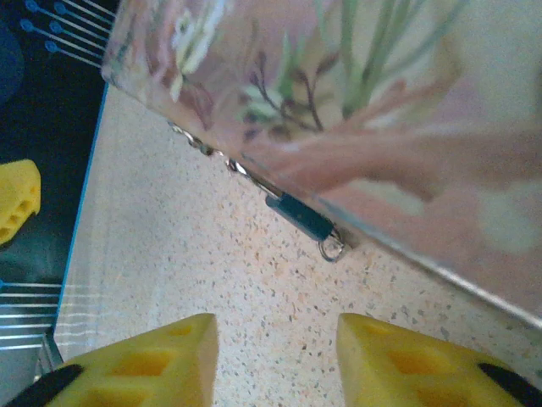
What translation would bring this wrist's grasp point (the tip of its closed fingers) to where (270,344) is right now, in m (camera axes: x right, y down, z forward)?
(-0.002, 0.036, 0.076)

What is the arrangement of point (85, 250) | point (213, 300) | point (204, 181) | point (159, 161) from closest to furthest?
point (213, 300)
point (204, 181)
point (159, 161)
point (85, 250)

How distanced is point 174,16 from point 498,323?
0.480 ft

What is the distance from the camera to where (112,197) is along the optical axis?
0.44m

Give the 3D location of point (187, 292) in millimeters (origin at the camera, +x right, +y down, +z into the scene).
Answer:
(-62, 63, 242)

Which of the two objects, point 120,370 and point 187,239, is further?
point 187,239

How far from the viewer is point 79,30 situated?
0.63 metres

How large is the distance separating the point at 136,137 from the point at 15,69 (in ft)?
1.18

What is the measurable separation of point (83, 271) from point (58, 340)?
140 mm

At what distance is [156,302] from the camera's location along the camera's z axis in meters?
0.28

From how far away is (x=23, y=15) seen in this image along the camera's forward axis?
0.57 metres

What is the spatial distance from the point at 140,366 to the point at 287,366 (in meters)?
0.10

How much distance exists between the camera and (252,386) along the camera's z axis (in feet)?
0.57

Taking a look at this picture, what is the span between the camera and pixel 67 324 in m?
0.50

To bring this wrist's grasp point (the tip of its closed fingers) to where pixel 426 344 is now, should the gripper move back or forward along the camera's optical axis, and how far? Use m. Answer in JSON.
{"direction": "back", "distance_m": 0.022}

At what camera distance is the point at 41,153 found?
60.0 centimetres

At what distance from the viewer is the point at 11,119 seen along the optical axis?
570mm

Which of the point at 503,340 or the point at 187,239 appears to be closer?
the point at 503,340

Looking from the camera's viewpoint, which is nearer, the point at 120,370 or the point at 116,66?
the point at 120,370

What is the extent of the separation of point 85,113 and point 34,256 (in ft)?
0.94

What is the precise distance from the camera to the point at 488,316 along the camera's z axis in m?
0.10

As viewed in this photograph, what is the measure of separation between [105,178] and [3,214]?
0.895 feet

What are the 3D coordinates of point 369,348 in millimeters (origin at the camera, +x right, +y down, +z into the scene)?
(21, 30, 70)

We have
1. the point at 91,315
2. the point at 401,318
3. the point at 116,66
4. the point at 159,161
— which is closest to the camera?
the point at 401,318

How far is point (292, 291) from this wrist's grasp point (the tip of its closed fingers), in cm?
7.2

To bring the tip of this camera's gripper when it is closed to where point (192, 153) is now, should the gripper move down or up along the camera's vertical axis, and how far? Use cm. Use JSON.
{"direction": "up", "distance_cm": 7.9}

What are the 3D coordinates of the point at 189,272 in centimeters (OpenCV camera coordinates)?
(-6.1, 4.9, 24.6)
